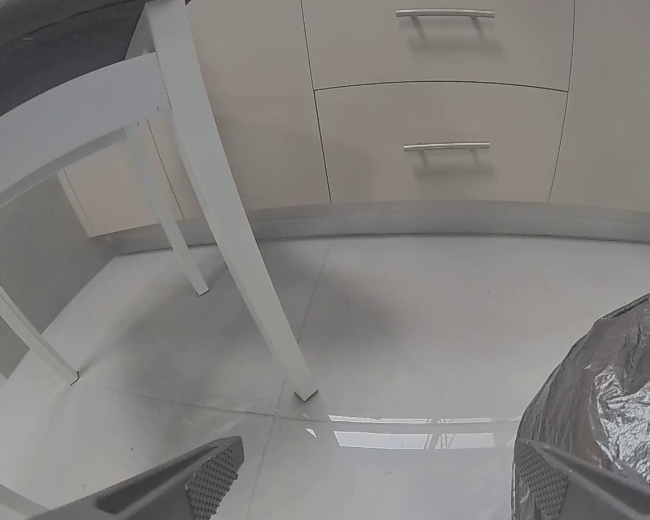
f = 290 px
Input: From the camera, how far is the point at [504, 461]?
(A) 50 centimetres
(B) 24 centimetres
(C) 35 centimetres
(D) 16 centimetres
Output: (B) 24 centimetres
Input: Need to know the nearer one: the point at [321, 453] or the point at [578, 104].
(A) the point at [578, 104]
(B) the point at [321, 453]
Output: (B) the point at [321, 453]
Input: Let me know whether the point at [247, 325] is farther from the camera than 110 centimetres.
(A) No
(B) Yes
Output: (A) No
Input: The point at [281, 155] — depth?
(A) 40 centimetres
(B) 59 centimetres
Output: (B) 59 centimetres
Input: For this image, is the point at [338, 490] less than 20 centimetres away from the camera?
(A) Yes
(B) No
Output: (B) No
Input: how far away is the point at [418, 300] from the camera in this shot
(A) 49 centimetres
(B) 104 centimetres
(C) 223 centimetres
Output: (A) 49 centimetres
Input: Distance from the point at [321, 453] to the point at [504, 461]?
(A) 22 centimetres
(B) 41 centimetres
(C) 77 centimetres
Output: (A) 22 centimetres
